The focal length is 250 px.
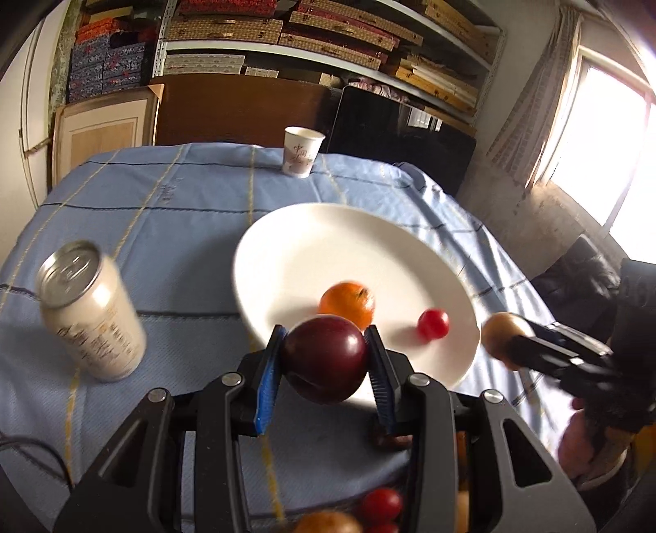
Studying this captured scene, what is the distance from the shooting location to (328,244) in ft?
1.00

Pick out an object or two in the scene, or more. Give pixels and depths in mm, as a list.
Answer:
- dark plum (324,359): 92 mm

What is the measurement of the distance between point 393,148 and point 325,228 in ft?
3.80

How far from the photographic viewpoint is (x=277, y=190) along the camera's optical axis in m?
0.39

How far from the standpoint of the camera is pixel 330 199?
1.350 feet

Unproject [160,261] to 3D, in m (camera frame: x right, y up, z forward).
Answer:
(-0.170, 0.009, 0.222)

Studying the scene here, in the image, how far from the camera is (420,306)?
0.888 feet

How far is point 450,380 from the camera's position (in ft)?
0.58

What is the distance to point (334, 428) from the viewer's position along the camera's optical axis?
0.523ft

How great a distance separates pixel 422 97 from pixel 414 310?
4.751 feet

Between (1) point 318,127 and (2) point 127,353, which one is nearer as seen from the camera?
(2) point 127,353

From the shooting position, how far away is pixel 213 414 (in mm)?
60

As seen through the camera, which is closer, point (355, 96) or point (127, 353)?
point (127, 353)

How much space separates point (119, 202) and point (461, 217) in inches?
26.43

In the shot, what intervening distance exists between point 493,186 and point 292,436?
68.89 inches

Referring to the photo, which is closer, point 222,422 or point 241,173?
point 222,422

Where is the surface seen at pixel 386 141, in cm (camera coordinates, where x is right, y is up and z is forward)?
(33.0, 68.3, 118.6)

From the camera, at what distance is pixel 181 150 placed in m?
0.42
